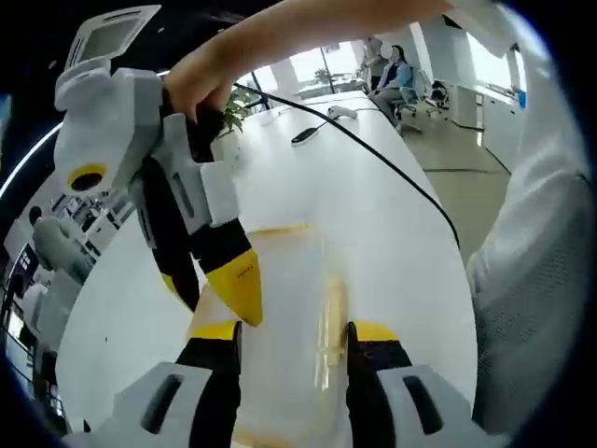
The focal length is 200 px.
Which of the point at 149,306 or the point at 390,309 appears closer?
the point at 390,309

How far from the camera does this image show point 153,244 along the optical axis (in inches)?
4.62

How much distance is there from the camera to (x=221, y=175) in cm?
8.4

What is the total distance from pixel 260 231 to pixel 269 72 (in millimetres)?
4340

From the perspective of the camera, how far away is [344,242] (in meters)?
0.244

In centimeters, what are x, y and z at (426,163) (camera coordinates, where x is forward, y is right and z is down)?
(153.5, 127.1, -65.0)

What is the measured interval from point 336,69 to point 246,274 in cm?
366.8

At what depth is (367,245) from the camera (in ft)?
0.749

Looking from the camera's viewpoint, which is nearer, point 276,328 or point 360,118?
point 276,328

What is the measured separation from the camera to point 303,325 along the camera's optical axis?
0.601ft

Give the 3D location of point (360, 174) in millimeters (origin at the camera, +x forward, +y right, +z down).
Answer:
(341, 118, -104)

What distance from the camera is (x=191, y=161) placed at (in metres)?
0.077

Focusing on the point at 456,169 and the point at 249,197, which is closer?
the point at 249,197

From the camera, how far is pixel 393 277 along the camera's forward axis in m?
0.187

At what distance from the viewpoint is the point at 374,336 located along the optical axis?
8.8cm

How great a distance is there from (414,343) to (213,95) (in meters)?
0.260

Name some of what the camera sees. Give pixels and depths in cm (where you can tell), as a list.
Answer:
- thin black cable (375, 152)
- white table (392, 215): 24.8 cm

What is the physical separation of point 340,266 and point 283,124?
2.749 feet
